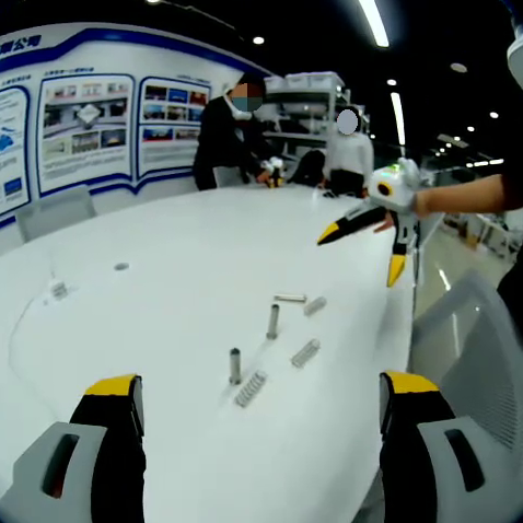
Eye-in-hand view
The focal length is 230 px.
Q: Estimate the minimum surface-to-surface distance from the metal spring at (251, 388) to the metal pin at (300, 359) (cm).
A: 4.9 centimeters
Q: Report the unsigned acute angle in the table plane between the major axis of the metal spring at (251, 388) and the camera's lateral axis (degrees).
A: 61 deg
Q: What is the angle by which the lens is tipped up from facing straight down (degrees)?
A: 63 deg
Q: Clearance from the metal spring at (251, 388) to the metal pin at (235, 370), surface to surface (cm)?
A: 0.9 centimeters
